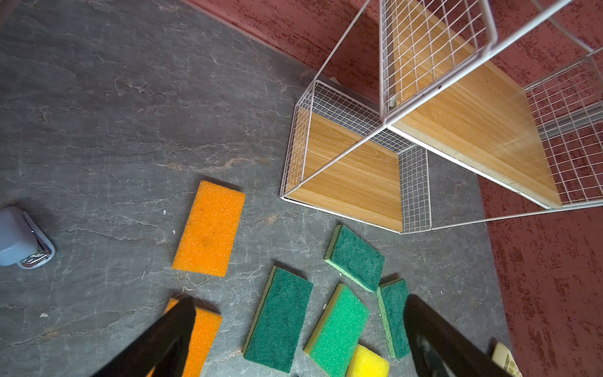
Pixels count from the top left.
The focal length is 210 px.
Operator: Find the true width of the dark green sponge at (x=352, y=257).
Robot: Close to 7.3 cm.
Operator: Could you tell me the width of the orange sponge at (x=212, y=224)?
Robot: It measures about 6.7 cm.
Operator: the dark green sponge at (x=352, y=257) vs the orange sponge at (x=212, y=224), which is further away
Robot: The dark green sponge, I'd say.
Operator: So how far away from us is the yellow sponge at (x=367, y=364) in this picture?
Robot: The depth is 35.1 cm.
